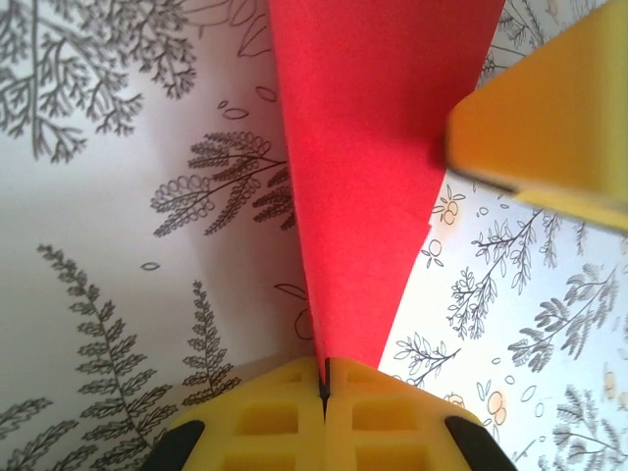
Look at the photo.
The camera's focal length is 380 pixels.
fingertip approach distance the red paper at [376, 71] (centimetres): 4.8
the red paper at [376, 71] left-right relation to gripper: right
